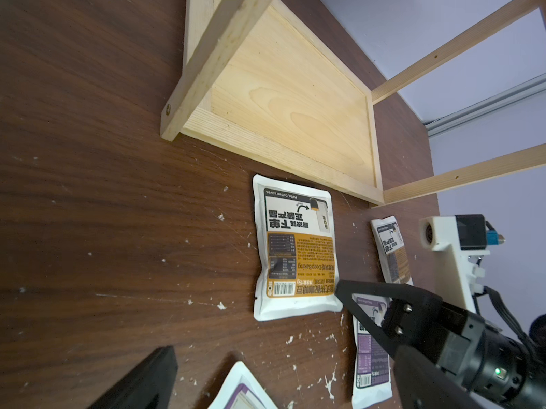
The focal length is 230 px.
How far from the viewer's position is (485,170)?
9.89 inches

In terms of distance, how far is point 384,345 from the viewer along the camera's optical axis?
0.654 feet

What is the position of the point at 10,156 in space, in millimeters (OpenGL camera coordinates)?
(-133, 22, -123)

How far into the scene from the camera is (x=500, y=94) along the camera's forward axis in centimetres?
58.7

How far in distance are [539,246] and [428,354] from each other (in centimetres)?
57.1

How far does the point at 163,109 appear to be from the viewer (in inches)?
7.06

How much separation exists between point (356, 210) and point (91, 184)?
0.30m

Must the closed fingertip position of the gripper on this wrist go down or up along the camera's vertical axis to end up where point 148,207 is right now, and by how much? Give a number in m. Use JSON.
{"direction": "up", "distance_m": 0.054}

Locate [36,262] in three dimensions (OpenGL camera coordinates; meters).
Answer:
(-0.120, -0.028, -0.119)

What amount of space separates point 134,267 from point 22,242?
5.1 cm

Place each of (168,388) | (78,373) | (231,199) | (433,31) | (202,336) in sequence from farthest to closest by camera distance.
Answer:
(433,31)
(231,199)
(202,336)
(78,373)
(168,388)

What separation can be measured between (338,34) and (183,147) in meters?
0.35

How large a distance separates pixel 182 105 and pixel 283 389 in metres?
0.22

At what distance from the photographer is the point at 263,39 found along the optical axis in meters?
0.24

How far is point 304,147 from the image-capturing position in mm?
246

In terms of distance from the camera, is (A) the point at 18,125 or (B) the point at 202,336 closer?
(A) the point at 18,125

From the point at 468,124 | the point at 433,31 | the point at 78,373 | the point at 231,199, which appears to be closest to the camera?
the point at 78,373

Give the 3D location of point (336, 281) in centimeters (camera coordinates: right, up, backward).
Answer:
(6.7, -7.7, -23.4)

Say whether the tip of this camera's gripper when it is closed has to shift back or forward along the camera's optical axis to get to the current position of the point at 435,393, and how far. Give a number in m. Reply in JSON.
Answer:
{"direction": "back", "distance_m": 0.037}

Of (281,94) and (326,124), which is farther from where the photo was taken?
(326,124)

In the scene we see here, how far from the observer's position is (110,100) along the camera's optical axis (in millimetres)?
159

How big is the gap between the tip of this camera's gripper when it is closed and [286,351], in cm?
13.2

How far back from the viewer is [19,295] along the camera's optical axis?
113mm

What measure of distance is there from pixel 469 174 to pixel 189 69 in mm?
307

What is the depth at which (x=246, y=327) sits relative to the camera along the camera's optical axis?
183mm

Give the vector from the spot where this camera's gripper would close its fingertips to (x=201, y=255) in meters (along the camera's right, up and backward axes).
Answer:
(-0.057, 0.020, -0.082)

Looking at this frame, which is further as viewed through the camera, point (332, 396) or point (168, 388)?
point (332, 396)
